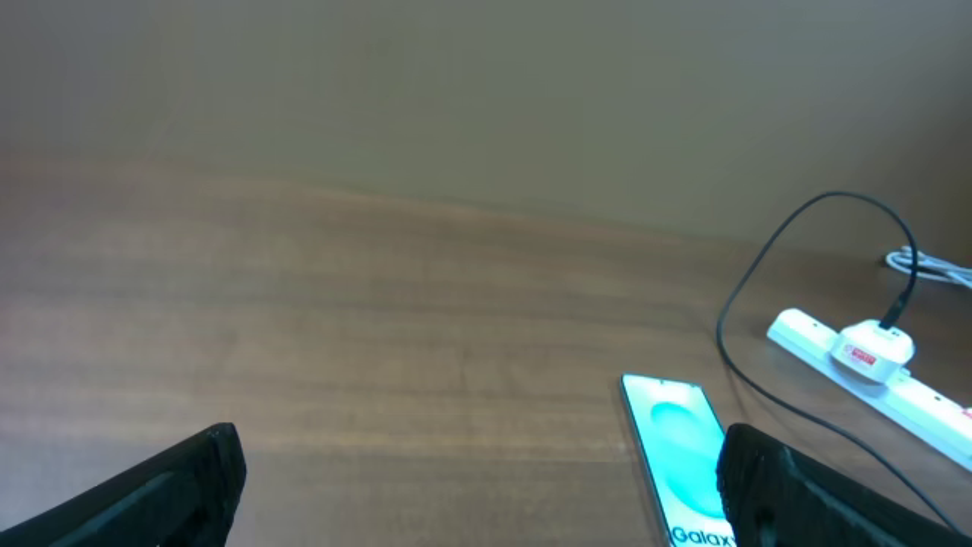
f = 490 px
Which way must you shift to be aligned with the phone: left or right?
right
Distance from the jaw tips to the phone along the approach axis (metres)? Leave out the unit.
0.19
